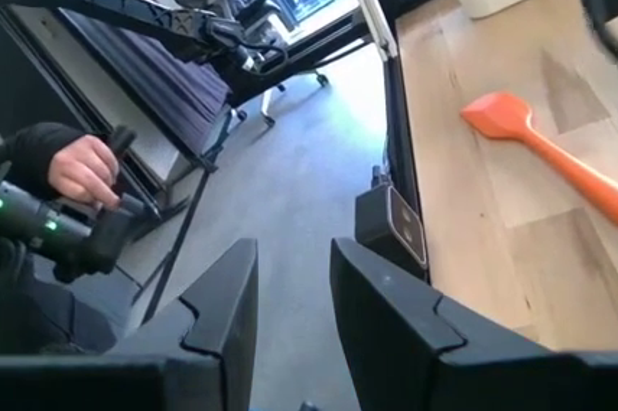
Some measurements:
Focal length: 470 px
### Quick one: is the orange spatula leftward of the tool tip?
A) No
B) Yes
A

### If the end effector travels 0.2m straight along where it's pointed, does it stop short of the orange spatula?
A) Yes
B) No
A

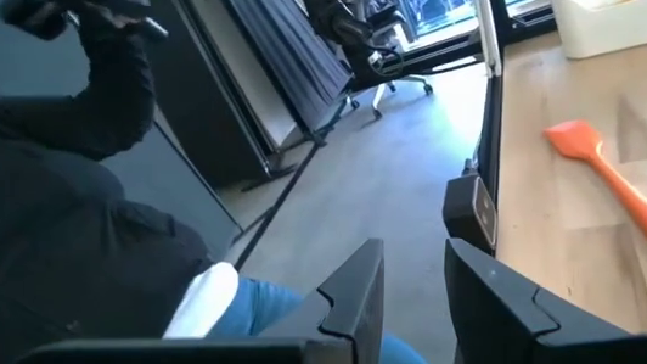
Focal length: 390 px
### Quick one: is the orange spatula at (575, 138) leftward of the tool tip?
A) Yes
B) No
B

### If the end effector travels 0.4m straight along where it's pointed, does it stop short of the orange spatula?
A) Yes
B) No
B

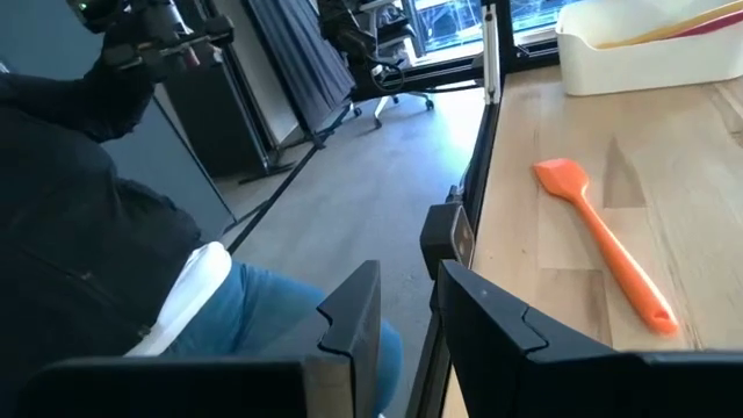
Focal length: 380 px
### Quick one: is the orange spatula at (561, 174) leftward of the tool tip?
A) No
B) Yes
A

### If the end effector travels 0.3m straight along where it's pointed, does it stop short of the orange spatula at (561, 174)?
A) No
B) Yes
A

